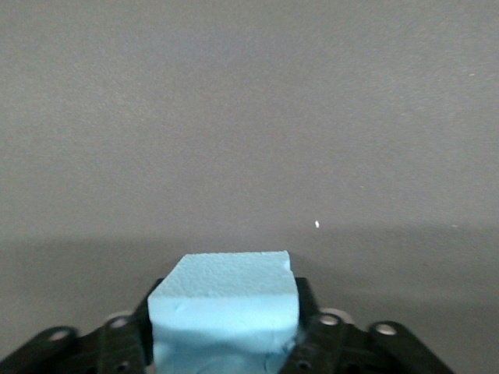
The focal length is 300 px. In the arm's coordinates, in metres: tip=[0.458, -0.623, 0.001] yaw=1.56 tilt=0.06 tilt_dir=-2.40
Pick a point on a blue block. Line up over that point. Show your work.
Blue block: at (224, 312)
Where the gripper would land: (232, 304)
Error right in the picture ≈ 0.003 m
Error up in the picture ≈ 0.019 m (measured parallel to the ground, though from here the point appears below the landing spot)
Picture right, in the arm's axes = (cos(yaw), sin(yaw)) = (cos(1.56), sin(1.56)) = (0.011, 1.000)
Picture up, in the arm's axes = (-sin(yaw), cos(yaw)) = (-1.000, 0.011)
Move = error right * picture right + error up * picture up = 0.003 * (0.011, 1.000) + 0.019 * (-1.000, 0.011) = (-0.019, 0.003) m
Target = tip + move = (0.458, -0.623) + (-0.019, 0.003) = (0.439, -0.620) m
Distance to move = sqrt((-0.019)^2 + 0.003^2) = 0.019 m
Already lined up (within 0.02 m)? 0.019 < 0.02, so yes
